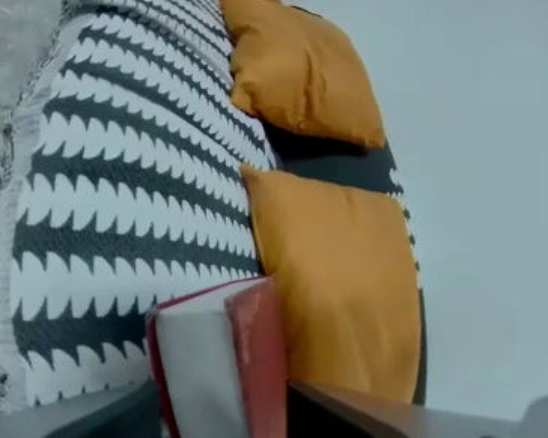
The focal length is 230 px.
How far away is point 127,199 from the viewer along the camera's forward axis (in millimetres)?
167

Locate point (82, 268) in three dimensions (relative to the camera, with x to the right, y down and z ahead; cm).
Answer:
(-13.1, 2.8, 11.9)

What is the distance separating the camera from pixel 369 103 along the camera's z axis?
0.526 metres

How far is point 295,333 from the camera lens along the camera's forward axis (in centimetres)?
26.4

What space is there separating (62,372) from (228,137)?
0.370 m

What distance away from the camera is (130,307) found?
0.138 metres

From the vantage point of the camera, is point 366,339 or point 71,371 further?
point 366,339

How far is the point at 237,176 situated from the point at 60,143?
0.230 m

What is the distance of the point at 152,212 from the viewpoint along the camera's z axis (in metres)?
0.185

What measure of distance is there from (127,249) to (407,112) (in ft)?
2.600

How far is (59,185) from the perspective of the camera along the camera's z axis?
0.408 feet

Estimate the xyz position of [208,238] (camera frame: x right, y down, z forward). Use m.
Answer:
(-0.070, 0.020, 0.237)

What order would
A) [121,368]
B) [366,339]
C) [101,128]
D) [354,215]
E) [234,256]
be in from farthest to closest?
1. [354,215]
2. [366,339]
3. [234,256]
4. [101,128]
5. [121,368]

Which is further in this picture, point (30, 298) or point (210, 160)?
point (210, 160)

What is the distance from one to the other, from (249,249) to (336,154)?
16.47 inches

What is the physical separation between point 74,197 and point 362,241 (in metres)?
0.371

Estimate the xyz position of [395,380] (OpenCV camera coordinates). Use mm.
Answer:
(237, 275, 335)

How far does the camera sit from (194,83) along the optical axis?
1.014 feet

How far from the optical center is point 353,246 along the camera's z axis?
0.346 meters

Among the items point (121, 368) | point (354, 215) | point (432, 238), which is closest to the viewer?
point (121, 368)

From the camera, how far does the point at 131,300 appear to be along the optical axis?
0.464ft

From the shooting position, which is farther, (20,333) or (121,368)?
(121,368)

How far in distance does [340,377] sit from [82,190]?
35.7cm
